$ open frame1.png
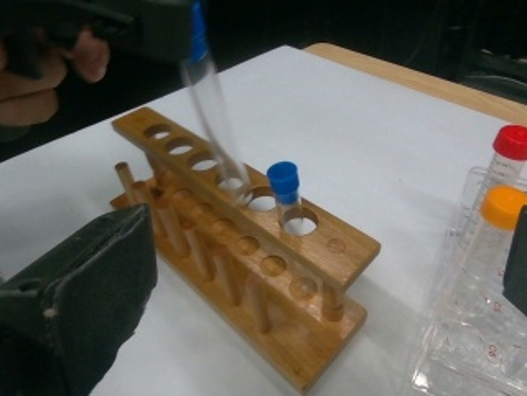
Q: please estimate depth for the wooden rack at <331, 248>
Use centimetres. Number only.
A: 19.2
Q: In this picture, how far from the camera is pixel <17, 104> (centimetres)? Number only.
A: 19.2
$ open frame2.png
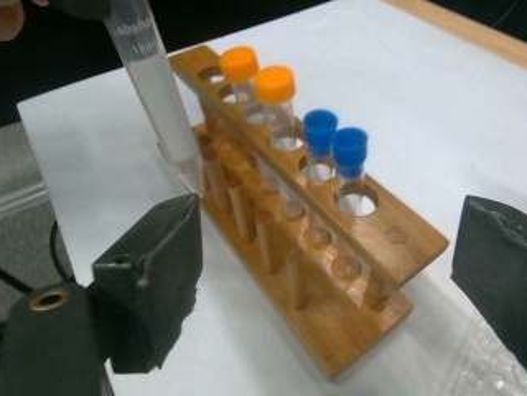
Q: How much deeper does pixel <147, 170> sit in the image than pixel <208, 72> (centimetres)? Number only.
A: 5.8
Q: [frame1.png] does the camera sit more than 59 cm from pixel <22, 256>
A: No.
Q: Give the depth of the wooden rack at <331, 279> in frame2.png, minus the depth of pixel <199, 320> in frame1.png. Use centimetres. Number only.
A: -3.5
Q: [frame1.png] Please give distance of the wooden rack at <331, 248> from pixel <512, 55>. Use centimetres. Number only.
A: 228.7
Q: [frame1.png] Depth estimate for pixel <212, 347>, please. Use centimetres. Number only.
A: 24.7
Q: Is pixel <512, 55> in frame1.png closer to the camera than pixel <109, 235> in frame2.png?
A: No.
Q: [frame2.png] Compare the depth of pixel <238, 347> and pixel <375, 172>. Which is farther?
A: pixel <375, 172>
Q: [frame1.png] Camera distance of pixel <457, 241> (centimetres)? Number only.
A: 29.1
